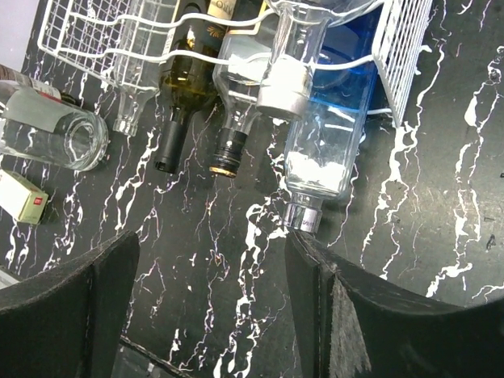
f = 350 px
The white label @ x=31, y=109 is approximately 4.1 cm in width.
